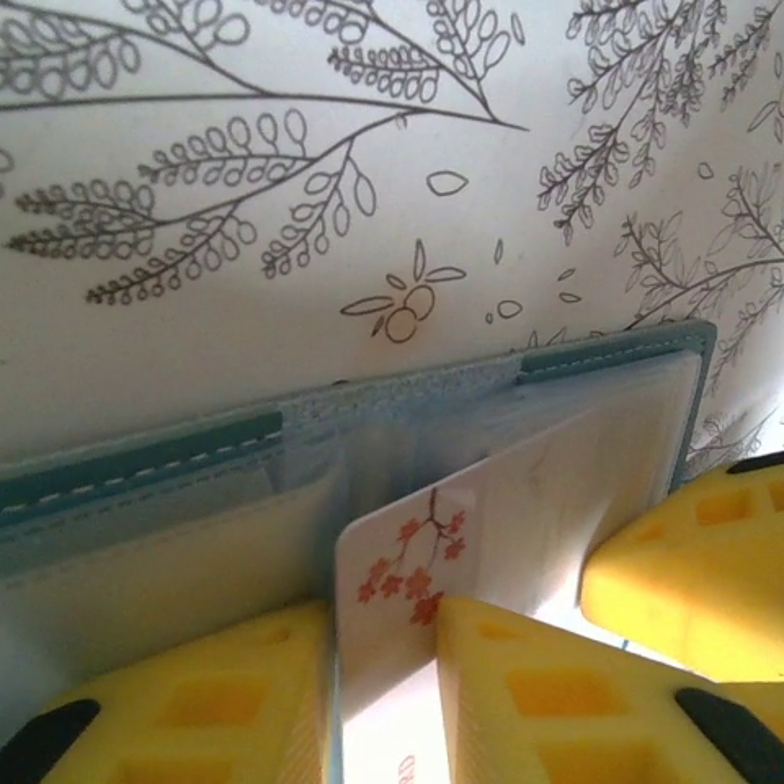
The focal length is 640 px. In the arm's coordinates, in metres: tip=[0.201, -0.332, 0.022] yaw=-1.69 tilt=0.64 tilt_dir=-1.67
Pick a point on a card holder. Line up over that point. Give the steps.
Card holder: pixel (4, 583)
Going straight down, the gripper lands at: (386, 625)
Gap right in the picture ≈ -0.044 m
Gap up in the picture ≈ 0.029 m
Picture right, in the arm's axes = (cos(yaw), sin(yaw)) = (cos(-1.69), sin(-1.69)) = (-0.119, -0.993)
Picture up, in the arm's axes = (-sin(yaw), cos(yaw)) = (0.993, -0.119)
Move = gap right * picture right + gap up * picture up = -0.044 * (-0.119, -0.993) + 0.029 * (0.993, -0.119) = (0.034, 0.040) m
Goal = tip + move = (0.201, -0.332) + (0.034, 0.040) = (0.235, -0.292) m
Distance to move = sqrt(0.034^2 + 0.040^2) = 0.052 m
Lined up to begin with (within 0.02 m)? 0.052 >= 0.02, so no
